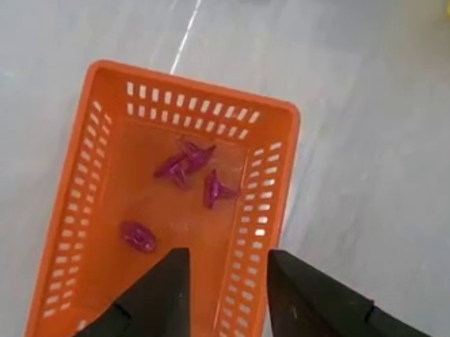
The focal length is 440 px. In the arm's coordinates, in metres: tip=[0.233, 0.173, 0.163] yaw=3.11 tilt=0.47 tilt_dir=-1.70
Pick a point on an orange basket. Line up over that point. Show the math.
Orange basket: pixel (174, 215)
Going straight down, the gripper lands at: (194, 255)
Error right in the image ~ -0.013 m
Error up in the image ~ 0.025 m
Image right, in the arm's axes = (cos(yaw), sin(yaw)) = (cos(3.11), sin(3.11)) = (-1.000, 0.032)
Image up, in the arm's axes = (-sin(yaw), cos(yaw)) = (-0.032, -1.000)
Move = error right * image right + error up * image up = -0.013 * (-1.000, 0.032) + 0.025 * (-0.032, -1.000) = (0.012, -0.025) m
Goal = tip + move = (0.233, 0.173) + (0.012, -0.025) = (0.245, 0.148) m
Distance to move = sqrt(0.012**2 + (-0.025)**2) = 0.028 m
Already lined up (within 0.02 m)? 0.028 >= 0.02, so no
